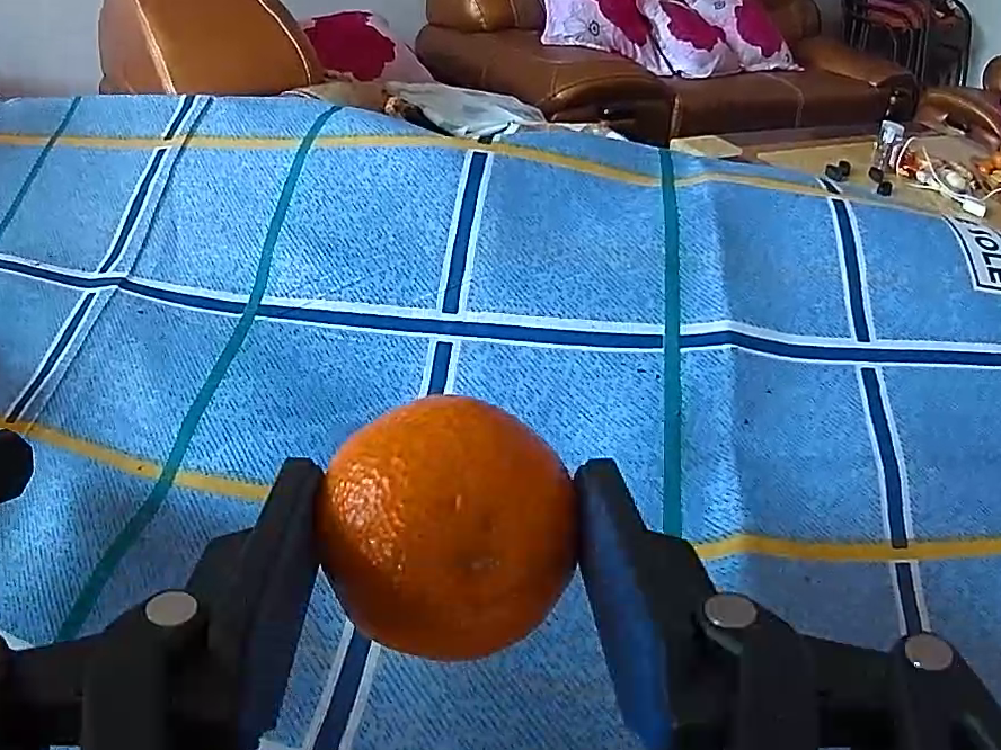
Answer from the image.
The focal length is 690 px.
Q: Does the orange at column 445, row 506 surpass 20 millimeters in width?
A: yes
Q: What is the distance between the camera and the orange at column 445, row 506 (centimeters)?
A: The camera is 10.1 centimeters from the orange at column 445, row 506.
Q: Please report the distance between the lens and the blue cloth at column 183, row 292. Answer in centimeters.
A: It's roughly 27.0 centimeters from the lens.
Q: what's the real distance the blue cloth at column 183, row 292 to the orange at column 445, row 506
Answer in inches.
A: It comes to 8.0 inches.
